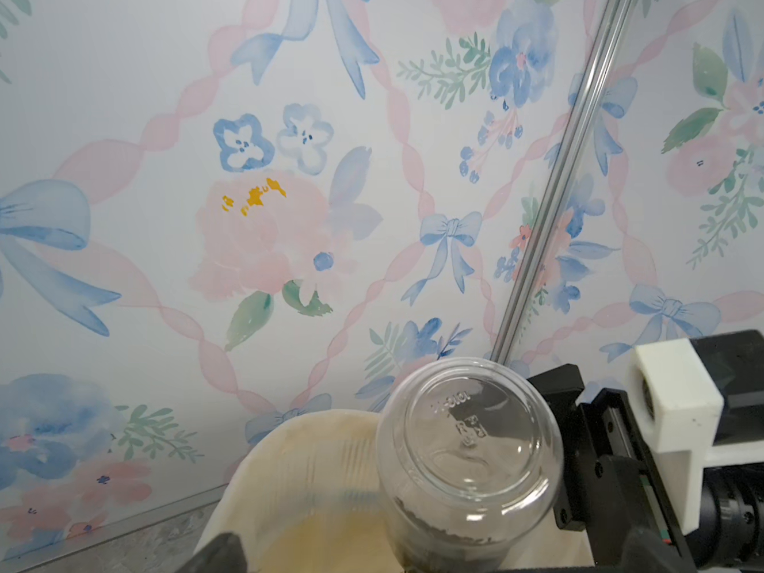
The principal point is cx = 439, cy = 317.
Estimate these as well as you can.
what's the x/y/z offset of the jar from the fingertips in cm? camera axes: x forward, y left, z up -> (6.1, -1.4, 0.4)
